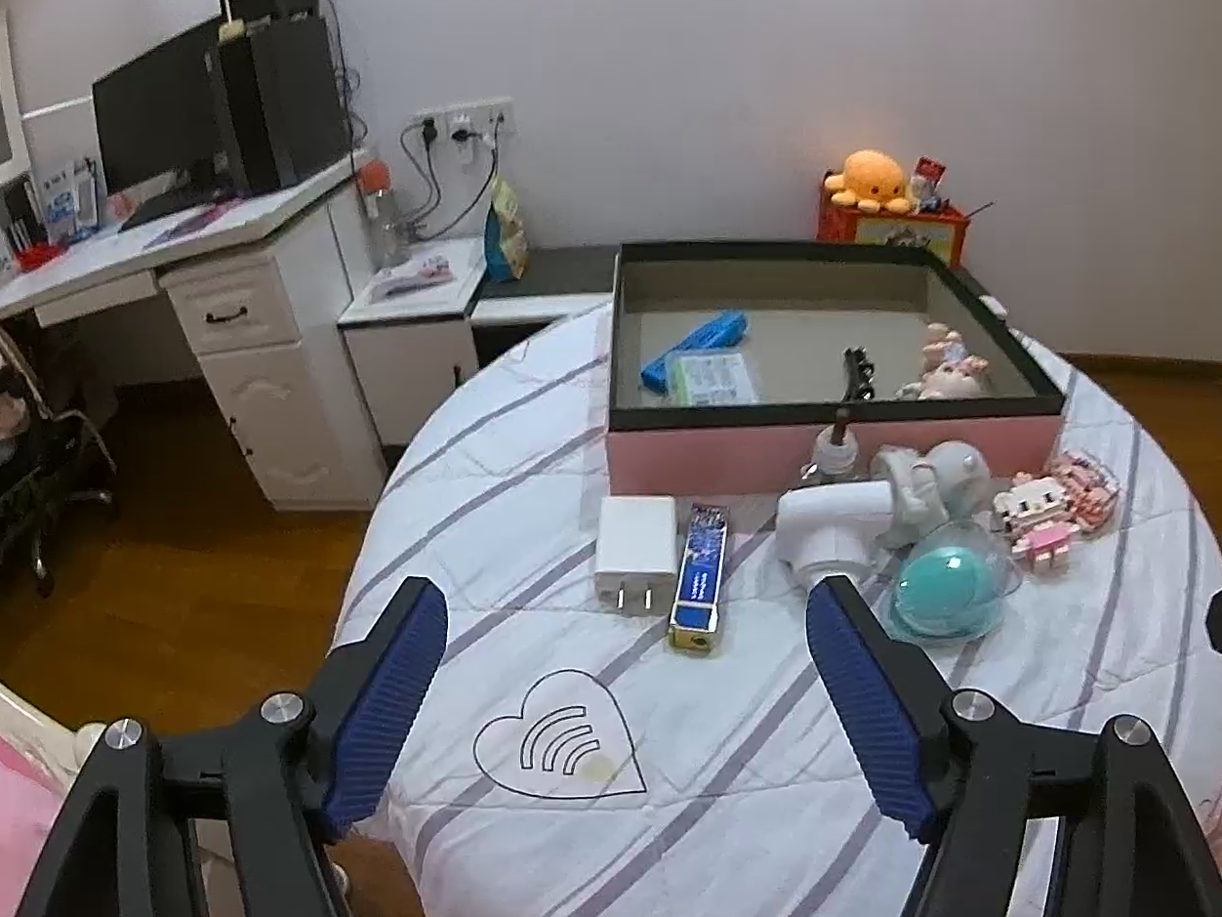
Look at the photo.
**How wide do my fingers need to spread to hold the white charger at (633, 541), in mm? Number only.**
39

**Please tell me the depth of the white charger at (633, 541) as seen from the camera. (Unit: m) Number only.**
0.284

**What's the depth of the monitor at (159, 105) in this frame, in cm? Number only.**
101.4

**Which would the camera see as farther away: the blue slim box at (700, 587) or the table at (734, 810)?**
blue slim box

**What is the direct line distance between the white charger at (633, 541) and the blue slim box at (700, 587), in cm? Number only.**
3.9

